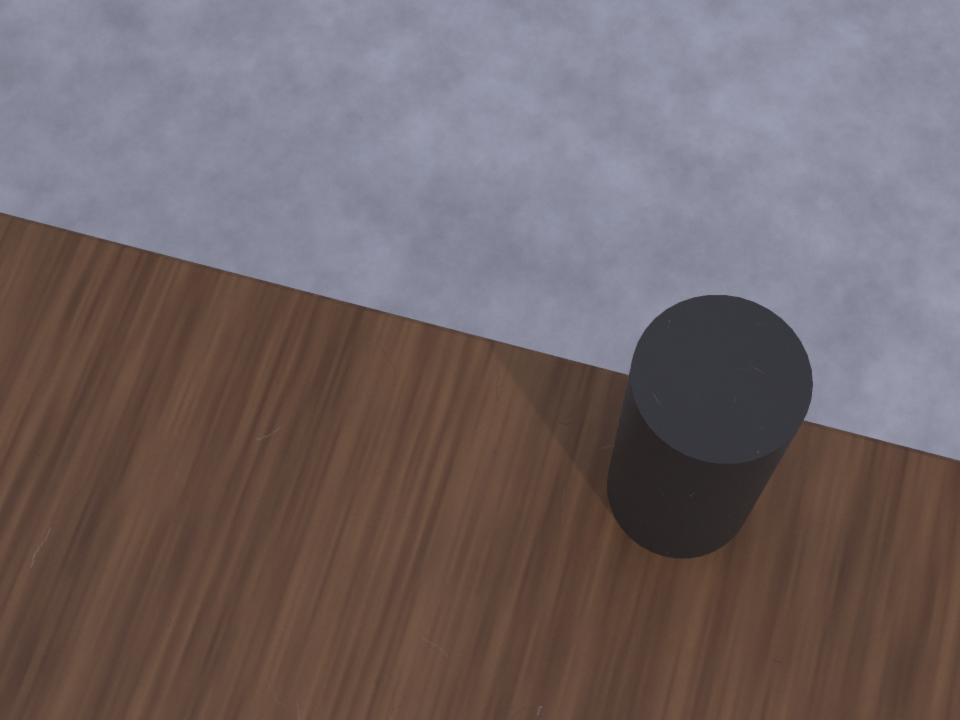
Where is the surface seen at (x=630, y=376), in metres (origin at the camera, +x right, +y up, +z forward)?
(0.035, -0.004, 0.324)

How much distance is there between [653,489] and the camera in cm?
35.0

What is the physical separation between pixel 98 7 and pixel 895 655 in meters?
1.298

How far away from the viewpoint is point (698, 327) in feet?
1.073

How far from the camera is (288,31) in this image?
147.0 centimetres

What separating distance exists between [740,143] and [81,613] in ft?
3.668

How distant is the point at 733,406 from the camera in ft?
1.049

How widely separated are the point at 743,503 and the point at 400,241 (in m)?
1.044

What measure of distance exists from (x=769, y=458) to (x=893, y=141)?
3.821 ft

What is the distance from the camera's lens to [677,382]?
32.2 cm

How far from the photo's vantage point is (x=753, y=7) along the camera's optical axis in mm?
1469

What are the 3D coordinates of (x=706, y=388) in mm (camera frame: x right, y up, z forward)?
(52, -7, 321)

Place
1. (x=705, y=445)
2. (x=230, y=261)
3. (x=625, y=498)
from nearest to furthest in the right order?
(x=705, y=445) → (x=625, y=498) → (x=230, y=261)

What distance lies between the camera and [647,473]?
343mm

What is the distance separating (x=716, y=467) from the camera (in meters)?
0.318

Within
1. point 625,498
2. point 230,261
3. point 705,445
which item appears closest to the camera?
point 705,445

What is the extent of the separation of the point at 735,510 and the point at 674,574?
0.149 feet

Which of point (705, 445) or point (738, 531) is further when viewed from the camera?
point (738, 531)

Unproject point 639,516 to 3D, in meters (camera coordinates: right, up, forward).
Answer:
(0.043, -0.042, 0.376)

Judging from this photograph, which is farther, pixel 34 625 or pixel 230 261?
pixel 230 261

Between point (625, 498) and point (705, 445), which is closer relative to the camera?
point (705, 445)

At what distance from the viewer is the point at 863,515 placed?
40.0 cm
